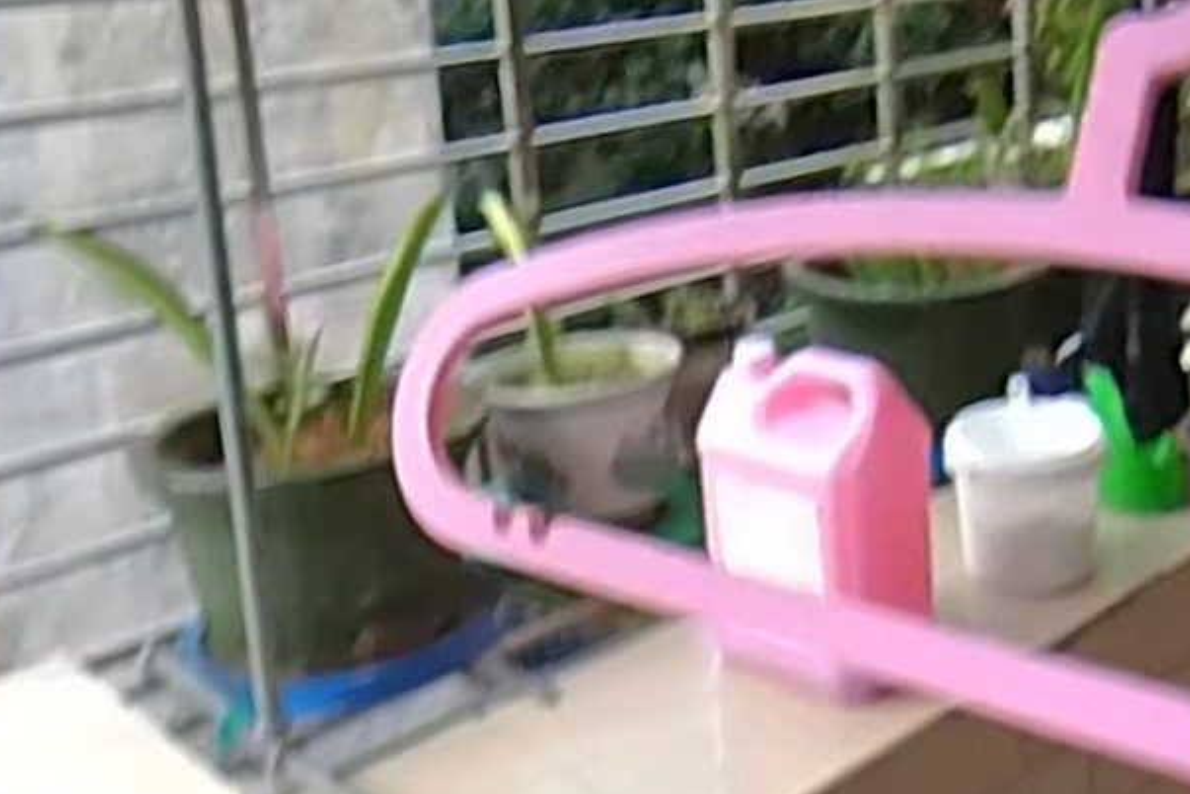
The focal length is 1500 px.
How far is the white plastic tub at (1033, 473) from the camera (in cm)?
144.7
